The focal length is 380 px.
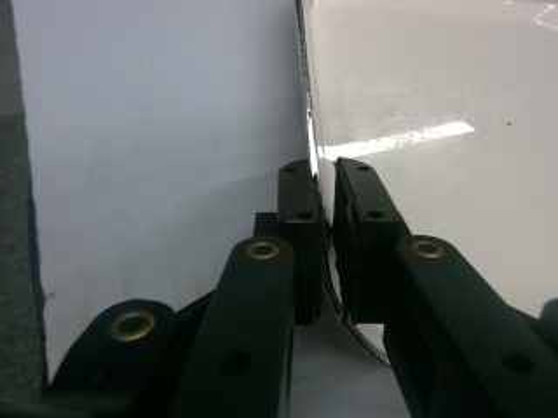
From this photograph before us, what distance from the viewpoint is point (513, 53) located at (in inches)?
5.67

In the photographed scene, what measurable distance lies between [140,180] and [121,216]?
1.2cm

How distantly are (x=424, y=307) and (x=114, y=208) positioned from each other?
87 millimetres

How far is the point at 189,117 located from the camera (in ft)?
0.405

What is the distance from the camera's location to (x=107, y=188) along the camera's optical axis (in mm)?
112

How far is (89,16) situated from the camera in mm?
134

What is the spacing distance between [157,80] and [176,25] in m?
0.026

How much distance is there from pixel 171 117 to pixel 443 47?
0.336 ft

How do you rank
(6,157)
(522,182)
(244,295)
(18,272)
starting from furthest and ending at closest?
(6,157) → (18,272) → (522,182) → (244,295)

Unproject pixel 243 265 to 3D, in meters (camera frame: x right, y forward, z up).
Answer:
(-0.007, 0.071, -0.011)

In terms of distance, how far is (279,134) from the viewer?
0.407 feet

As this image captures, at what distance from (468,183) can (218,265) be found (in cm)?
8.1

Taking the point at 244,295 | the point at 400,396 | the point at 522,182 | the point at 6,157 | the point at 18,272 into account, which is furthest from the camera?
the point at 6,157

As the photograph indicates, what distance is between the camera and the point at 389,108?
125mm

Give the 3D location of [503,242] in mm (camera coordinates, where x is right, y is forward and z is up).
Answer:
(68, 111, -10)

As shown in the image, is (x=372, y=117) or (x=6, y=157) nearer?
(x=372, y=117)

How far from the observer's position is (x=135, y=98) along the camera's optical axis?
0.407ft

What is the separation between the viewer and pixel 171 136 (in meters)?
0.120

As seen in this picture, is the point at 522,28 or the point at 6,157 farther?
the point at 6,157

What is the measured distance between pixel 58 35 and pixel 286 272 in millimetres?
119

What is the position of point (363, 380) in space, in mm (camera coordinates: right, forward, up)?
(23, 100, -46)

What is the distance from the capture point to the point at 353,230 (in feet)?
0.274

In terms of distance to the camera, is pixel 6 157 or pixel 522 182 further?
pixel 6 157
